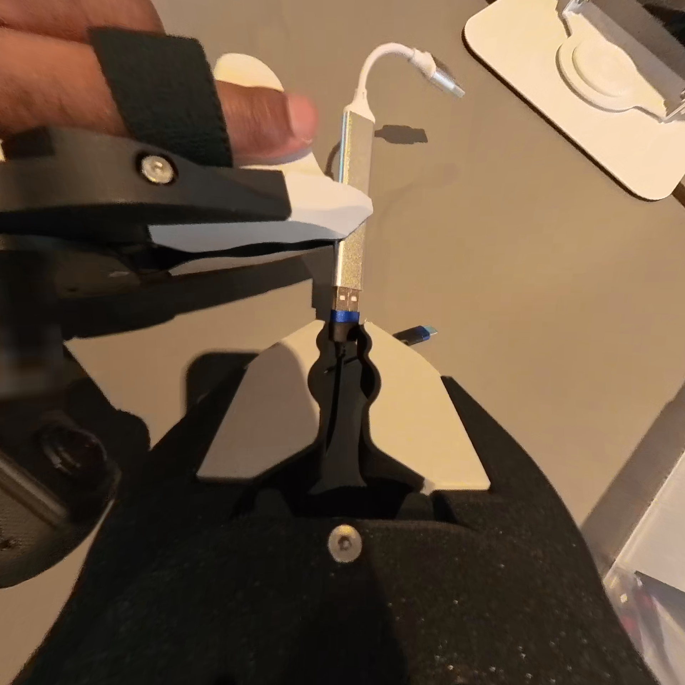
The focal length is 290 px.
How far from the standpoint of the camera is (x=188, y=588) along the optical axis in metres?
0.044

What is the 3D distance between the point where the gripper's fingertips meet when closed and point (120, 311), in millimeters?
122

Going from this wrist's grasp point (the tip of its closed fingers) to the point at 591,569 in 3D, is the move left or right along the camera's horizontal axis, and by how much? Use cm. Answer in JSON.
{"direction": "right", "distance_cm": 4.4}

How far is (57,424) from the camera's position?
9.1cm

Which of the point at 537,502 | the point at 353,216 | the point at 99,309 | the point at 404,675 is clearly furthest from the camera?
the point at 99,309

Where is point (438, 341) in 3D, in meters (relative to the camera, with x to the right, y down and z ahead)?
(0.060, -0.001, 0.181)

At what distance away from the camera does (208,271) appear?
0.461ft

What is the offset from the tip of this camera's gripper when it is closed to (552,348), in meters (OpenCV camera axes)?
(0.140, 0.012, 0.047)

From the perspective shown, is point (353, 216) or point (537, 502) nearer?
point (537, 502)

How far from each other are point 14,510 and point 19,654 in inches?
4.37

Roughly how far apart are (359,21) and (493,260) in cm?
22.8

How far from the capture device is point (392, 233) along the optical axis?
7.63 inches

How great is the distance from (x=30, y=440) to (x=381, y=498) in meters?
0.142

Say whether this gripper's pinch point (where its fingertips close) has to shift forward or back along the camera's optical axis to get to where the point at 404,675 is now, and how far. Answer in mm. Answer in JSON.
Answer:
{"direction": "back", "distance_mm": 107}

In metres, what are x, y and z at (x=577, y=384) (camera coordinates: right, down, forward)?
(0.154, 0.027, 0.189)

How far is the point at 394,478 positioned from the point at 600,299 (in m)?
0.231

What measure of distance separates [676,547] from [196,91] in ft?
0.916

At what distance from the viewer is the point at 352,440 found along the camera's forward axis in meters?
0.159

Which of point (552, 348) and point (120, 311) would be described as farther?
point (552, 348)

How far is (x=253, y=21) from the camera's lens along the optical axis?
0.715ft

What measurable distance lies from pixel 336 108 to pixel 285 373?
0.712ft

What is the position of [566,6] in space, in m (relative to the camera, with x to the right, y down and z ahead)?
(0.206, -0.309, 0.265)

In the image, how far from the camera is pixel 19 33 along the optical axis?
0.062m

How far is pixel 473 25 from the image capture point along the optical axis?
0.250m

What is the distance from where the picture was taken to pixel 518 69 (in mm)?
245

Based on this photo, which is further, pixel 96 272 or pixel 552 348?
pixel 552 348

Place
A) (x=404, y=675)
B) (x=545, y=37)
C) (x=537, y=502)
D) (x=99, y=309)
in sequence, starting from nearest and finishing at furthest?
(x=404, y=675)
(x=537, y=502)
(x=99, y=309)
(x=545, y=37)
